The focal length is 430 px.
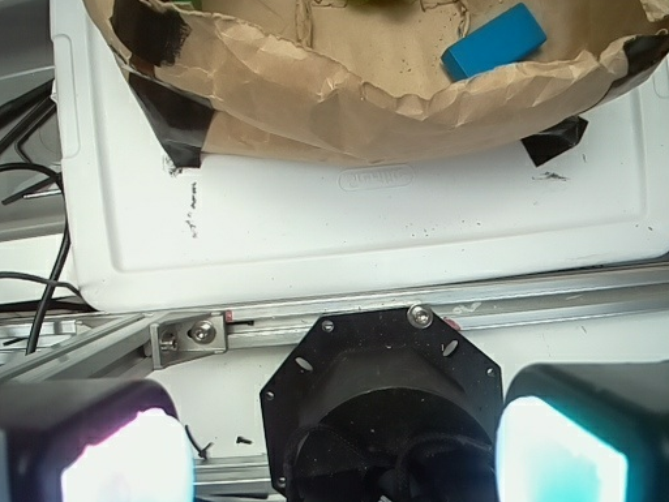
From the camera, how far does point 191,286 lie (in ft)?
0.950

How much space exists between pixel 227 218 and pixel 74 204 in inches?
4.20

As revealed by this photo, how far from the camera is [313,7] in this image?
286 mm

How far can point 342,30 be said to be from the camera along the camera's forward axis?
0.286m

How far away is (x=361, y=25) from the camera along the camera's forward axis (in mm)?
287

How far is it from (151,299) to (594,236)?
0.306 m

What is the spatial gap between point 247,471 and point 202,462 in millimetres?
31

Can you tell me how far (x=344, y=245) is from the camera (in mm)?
292

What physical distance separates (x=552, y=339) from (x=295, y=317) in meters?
0.177

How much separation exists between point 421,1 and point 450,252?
0.562 ft

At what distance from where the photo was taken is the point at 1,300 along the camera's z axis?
0.290 m

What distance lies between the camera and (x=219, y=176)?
29.3cm

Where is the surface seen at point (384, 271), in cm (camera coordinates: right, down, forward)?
(3.3, 1.4, 29.0)

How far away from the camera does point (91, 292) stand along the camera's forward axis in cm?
28.6

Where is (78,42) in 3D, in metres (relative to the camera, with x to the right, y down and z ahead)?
(-0.182, -0.149, 0.291)

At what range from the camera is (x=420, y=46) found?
0.287 metres

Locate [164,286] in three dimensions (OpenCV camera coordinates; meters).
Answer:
(-0.115, 0.024, 0.289)
